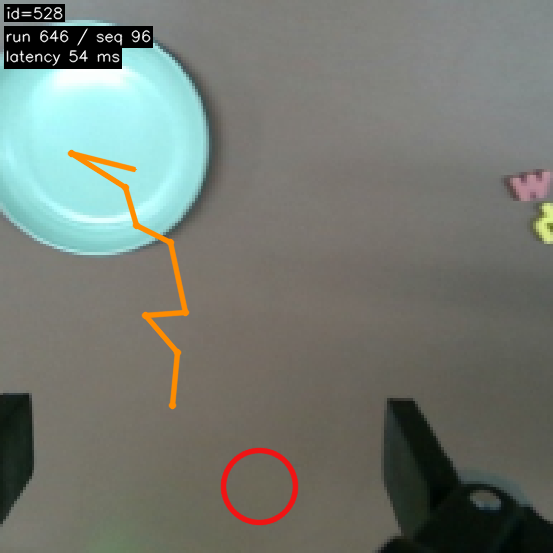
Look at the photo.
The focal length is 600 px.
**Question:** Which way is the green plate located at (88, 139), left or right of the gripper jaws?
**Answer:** Left, that's it.

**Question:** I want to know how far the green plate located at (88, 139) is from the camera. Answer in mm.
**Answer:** 527 millimetres or so.

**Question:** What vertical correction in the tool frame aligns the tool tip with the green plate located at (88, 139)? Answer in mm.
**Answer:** 85 millimetres up relative to the gripper axis.

